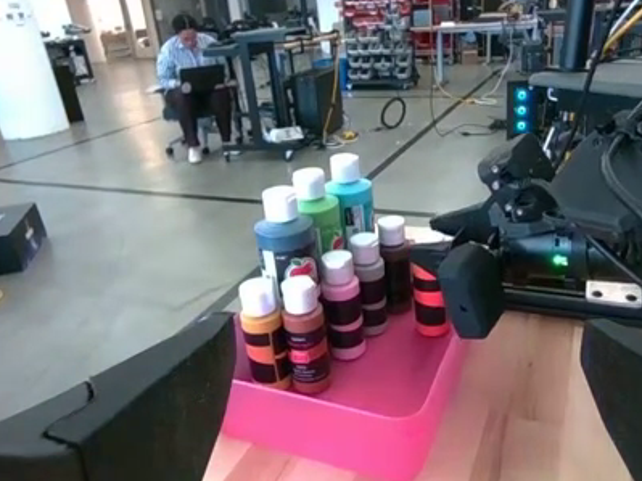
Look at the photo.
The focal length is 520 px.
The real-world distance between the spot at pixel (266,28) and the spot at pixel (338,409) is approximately four hundred seven centimetres.
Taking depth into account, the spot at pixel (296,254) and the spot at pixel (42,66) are six hundred two centimetres apart.
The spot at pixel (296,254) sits forty-three centimetres from the camera.
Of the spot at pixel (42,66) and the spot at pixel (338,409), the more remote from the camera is the spot at pixel (42,66).
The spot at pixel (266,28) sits four hundred centimetres from the camera.
